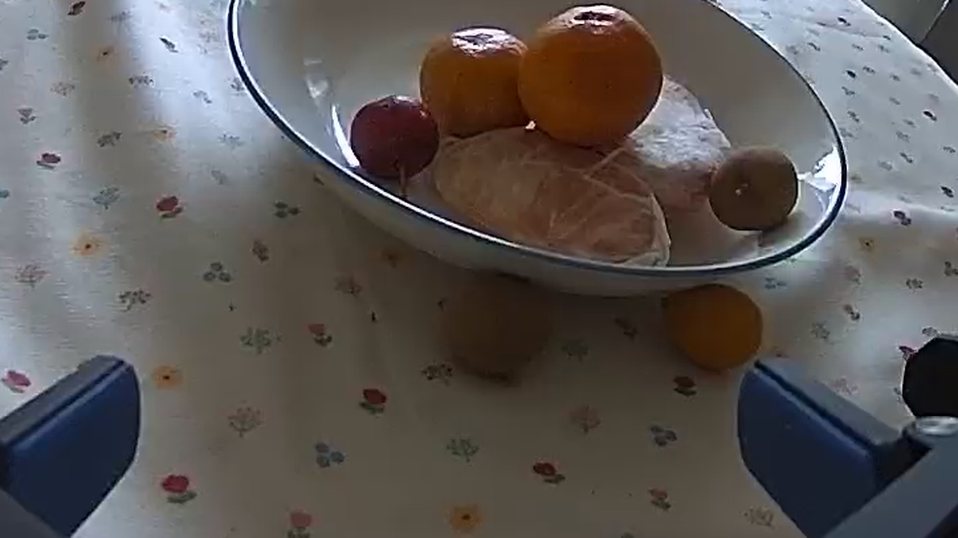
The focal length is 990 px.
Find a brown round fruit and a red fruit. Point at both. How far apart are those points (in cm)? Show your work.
Brown round fruit: pixel (754, 190), depth ≈ 28.2 cm
Red fruit: pixel (395, 137), depth ≈ 28.8 cm
Gap across the image ≈ 10.8 cm
Depth gap = 28.8 − 28.2 = 0.6 cm
Distance = √(gap across the image² + depth gap²) = √(10.8² + 0.6²) = 10.8 cm
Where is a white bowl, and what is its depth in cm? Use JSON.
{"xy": [318, 11], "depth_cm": 33.7}
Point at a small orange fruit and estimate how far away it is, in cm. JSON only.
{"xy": [710, 326], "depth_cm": 26.2}
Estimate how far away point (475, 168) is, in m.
0.288
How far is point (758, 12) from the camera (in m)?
0.481
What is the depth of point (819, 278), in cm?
31.3
